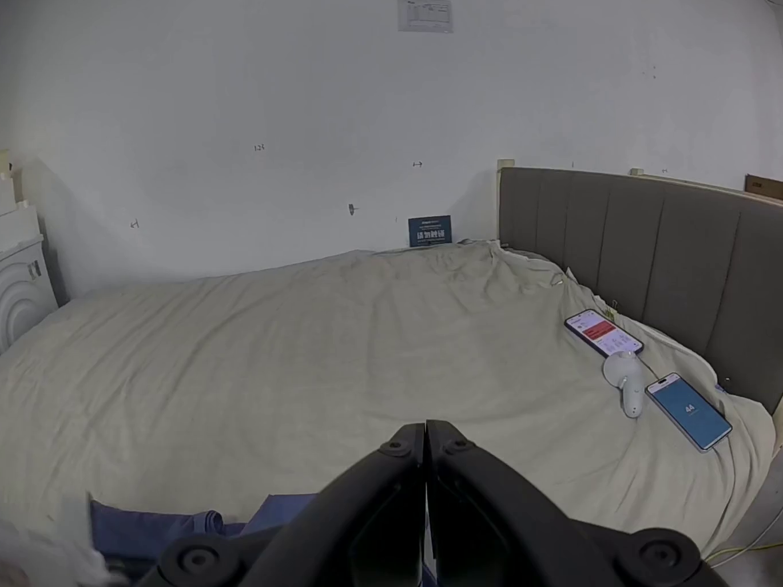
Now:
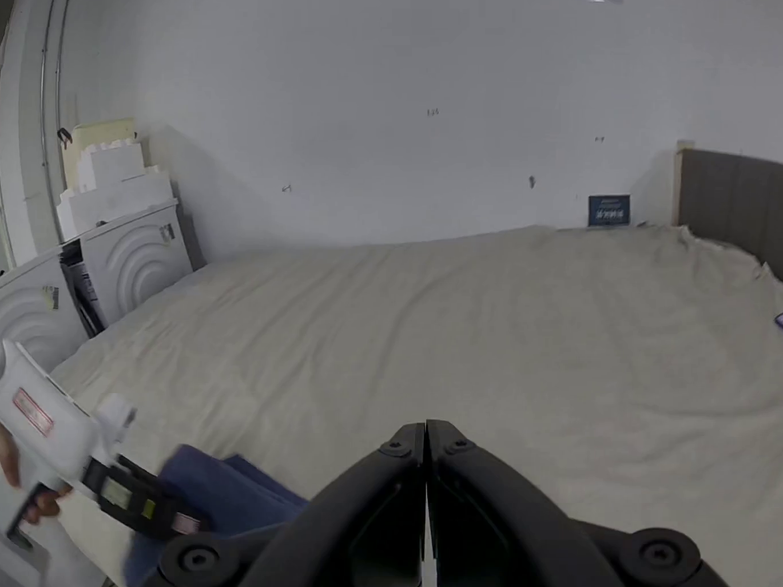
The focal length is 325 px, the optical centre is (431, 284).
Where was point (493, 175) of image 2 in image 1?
[314, 204]
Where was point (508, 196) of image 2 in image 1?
[330, 224]
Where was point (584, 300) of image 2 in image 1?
[362, 319]
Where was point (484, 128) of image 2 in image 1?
[306, 160]
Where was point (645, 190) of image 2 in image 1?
[466, 209]
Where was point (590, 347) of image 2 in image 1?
[346, 363]
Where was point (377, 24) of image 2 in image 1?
[217, 61]
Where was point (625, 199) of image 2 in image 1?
[445, 219]
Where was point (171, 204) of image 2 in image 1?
[37, 241]
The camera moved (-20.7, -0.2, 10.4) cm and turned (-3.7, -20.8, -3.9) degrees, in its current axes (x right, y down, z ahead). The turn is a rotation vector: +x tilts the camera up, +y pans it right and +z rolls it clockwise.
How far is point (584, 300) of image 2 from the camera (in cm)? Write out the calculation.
Match in image 1: (362, 319)
Lens distortion: too large to triangulate
Depth ≈ 61.4 cm
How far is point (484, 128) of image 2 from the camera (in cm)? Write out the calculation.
Match in image 1: (306, 160)
Lens distortion: too large to triangulate
Depth ≈ 106.6 cm
